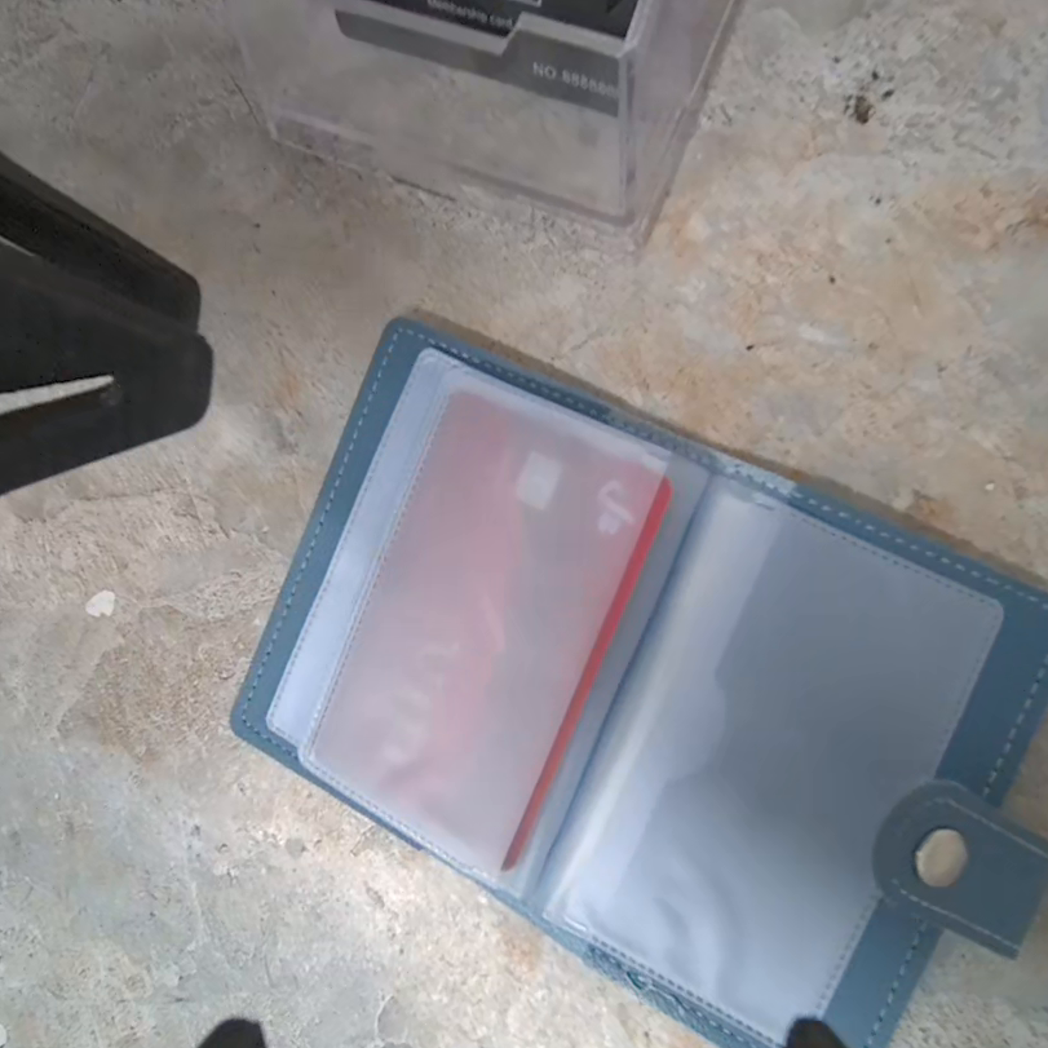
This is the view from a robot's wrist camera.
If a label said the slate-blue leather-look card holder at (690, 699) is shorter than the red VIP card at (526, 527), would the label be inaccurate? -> yes
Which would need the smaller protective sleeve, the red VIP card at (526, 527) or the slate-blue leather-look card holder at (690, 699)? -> the red VIP card
